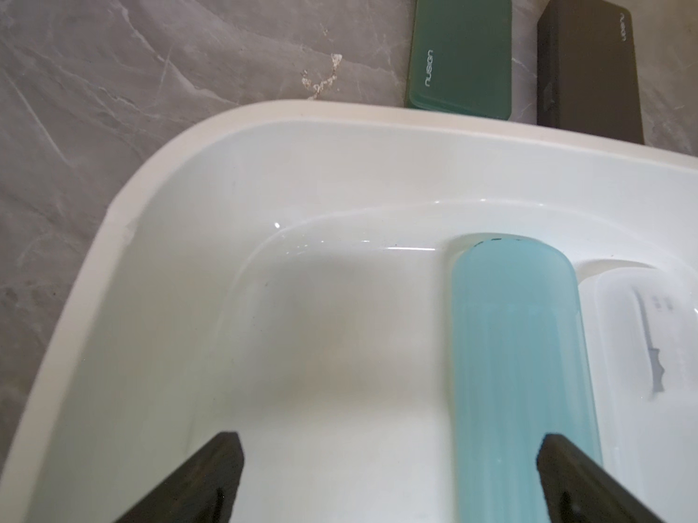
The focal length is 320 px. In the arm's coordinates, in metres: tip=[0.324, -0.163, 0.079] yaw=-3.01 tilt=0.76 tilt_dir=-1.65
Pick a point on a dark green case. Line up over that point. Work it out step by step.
Dark green case: pixel (458, 77)
Going straight down, the gripper lands at: (357, 415)
Offset right in the image ≈ 0.060 m
Offset up in the image ≈ 0.194 m
Image right, in the arm's axes = (cos(yaw), sin(yaw)) = (cos(-3.01), sin(-3.01)) = (-0.991, -0.131)
Image up, in the arm's axes = (-sin(yaw), cos(yaw)) = (0.131, -0.991)
Move = offset right × image right + offset up × image up = 0.060 × (-0.991, -0.131) + 0.194 × (0.131, -0.991) = (-0.034, -0.200) m
New position = tip + move = (0.324, -0.163) + (-0.034, -0.200) = (0.290, -0.363) m
Length of the move = √((-0.034)² + (-0.200)²) = 0.203 m
Lined up before the move (within 0.02 m)? 0.203 ≥ 0.02, so no
